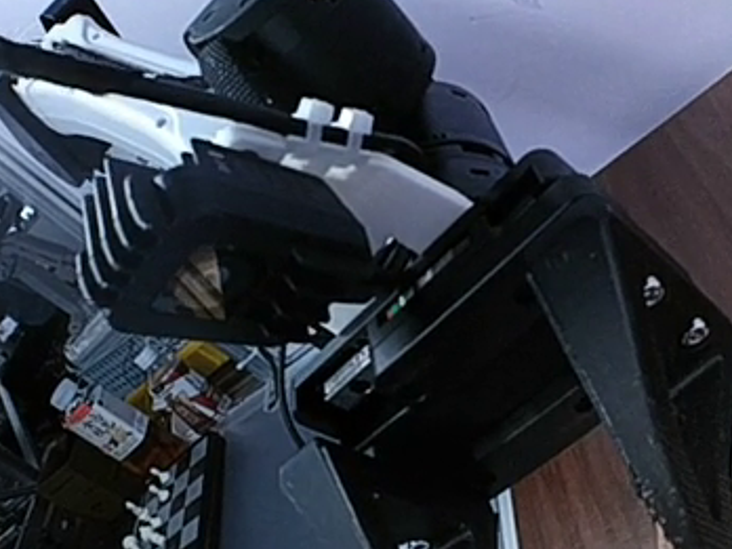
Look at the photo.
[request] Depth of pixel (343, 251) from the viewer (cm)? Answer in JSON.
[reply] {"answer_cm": 14.0}
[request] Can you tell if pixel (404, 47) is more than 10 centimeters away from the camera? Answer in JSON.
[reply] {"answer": true}
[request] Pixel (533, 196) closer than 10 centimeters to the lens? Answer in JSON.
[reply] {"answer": false}
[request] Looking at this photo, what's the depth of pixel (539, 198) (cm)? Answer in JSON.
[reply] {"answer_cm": 15.2}
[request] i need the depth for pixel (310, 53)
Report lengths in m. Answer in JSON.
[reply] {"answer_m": 0.199}
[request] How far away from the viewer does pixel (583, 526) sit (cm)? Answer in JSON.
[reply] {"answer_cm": 41.7}
